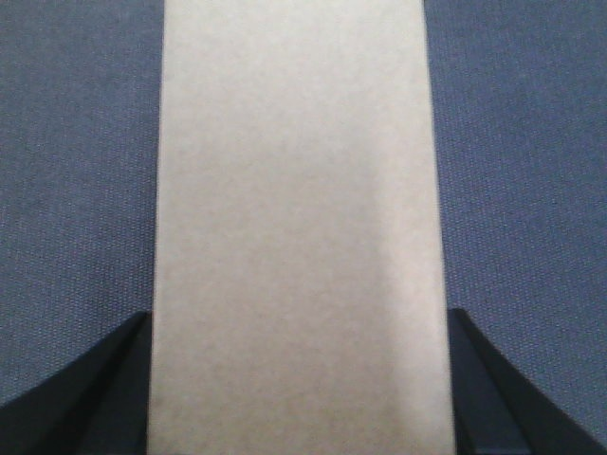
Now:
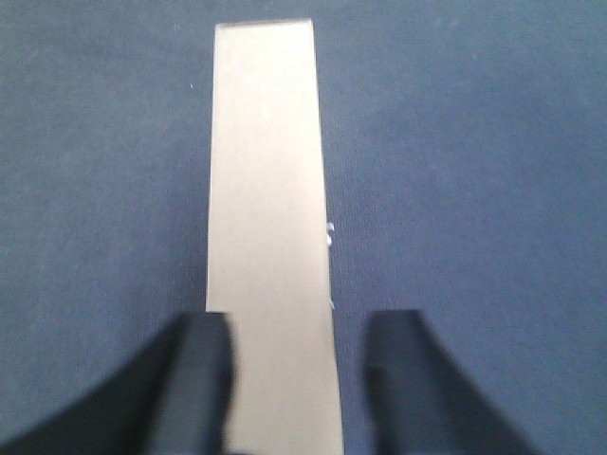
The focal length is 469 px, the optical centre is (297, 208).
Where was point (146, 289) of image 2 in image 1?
[103, 258]
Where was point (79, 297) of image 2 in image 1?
[8, 270]
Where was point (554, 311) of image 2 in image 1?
out of view
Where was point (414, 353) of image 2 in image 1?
on the gripper
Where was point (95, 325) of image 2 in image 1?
[33, 311]
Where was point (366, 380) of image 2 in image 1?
on the gripper
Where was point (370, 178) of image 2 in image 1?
hidden
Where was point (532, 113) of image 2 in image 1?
out of view
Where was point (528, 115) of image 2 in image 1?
out of view
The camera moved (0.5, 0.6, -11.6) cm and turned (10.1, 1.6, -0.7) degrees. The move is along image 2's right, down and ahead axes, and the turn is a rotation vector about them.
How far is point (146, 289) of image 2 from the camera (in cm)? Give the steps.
Match in image 1: (103, 258)
Lens distortion: small
Without the rotation = (103, 258) rotated by (-10.1, -1.6, 0.7) degrees = (79, 343)
Parallax in x = 79 − 146 = -67 px
Pixels from centre = 79 − 297 = -218 px
Depth = (focal length × move right − pixels from centre × move ahead) / parallax = (469 × 0.5 − (-218) × (-11.6)) / (-67) = (234.5 − 2528.8) / (-67) = -2294.3 / (-67) = 34.2 cm
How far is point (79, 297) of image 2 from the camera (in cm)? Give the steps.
Match in image 1: (8, 270)
Lens distortion: small
Without the rotation = (8, 270) rotated by (-10.1, -1.6, 0.7) degrees = (-24, 355)
Parallax in x = -24 − 79 = -103 px
Pixels from centre = -24 − 297 = -321 px
Depth = (focal length × move right − pixels from centre × move ahead) / parallax = (469 × 0.5 − (-321) × (-11.6)) / (-103) = (234.5 − 3723.6) / (-103) = -3489.1 / (-103) = 33.9 cm
